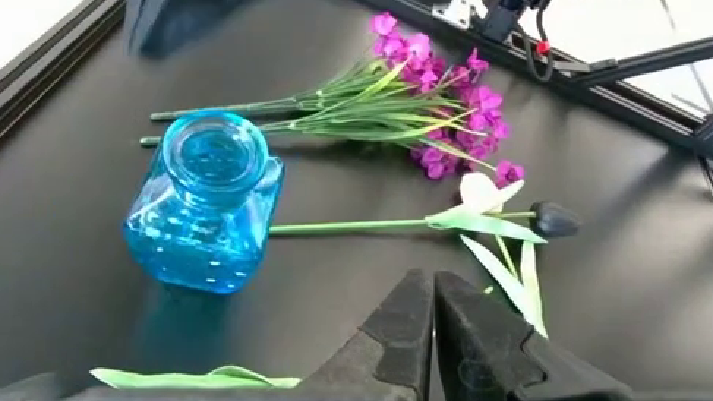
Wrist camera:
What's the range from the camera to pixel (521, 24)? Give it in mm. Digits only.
641

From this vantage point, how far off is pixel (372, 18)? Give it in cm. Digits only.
57.1

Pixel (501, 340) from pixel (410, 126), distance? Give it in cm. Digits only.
36.4

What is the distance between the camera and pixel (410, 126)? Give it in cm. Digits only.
42.1

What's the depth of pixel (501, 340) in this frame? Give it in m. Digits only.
0.069

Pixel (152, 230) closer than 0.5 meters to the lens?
Yes

